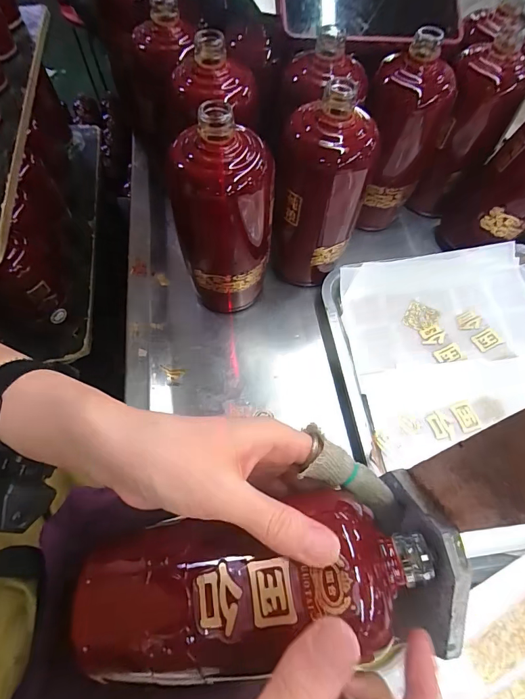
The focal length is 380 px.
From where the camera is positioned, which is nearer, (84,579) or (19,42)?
(84,579)

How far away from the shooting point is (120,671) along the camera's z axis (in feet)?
0.675

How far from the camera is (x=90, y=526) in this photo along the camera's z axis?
0.260 m

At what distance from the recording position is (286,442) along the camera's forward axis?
0.215 meters

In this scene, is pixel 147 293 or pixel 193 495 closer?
pixel 193 495

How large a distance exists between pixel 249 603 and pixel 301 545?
3.8cm

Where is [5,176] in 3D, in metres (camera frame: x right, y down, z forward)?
(-0.315, -0.213, 0.471)

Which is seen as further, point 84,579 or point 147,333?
point 147,333

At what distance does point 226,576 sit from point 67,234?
634 mm

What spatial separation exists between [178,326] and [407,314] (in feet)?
0.801

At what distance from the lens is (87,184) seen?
34.04 inches

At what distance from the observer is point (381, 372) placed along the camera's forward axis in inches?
14.83

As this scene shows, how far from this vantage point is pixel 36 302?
508 mm

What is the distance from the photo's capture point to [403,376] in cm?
37.7

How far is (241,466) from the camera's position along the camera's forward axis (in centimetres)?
20.0

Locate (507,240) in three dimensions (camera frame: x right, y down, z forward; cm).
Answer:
(27.0, -12.0, 42.3)

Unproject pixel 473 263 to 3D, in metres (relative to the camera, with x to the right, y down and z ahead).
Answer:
(0.231, -0.094, 0.420)

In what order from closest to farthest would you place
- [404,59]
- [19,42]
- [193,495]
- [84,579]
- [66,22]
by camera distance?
[193,495] < [84,579] < [404,59] < [19,42] < [66,22]

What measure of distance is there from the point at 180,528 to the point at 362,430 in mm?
178

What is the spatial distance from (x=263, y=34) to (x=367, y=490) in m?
0.413

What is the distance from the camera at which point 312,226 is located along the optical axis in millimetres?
373

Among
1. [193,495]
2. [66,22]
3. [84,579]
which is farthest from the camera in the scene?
[66,22]

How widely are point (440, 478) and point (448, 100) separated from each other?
0.361m
